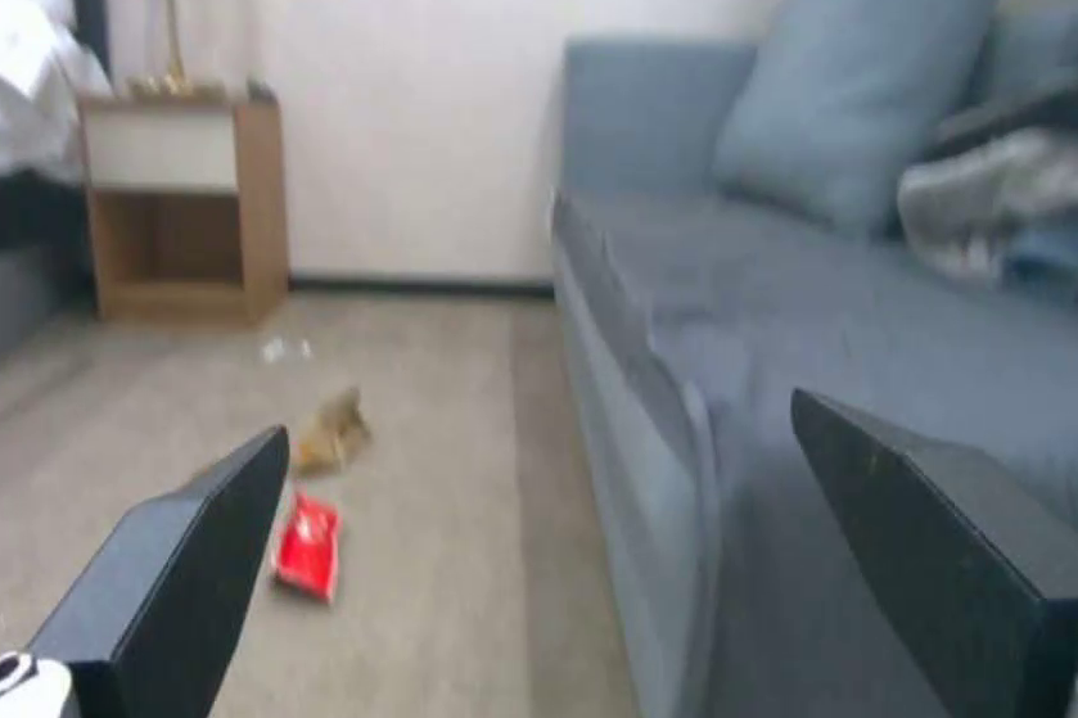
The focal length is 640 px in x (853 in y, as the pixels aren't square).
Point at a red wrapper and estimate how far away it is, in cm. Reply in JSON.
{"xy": [306, 565], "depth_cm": 79.3}
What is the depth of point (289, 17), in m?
1.806
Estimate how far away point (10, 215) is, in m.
1.442
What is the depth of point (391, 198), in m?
1.914
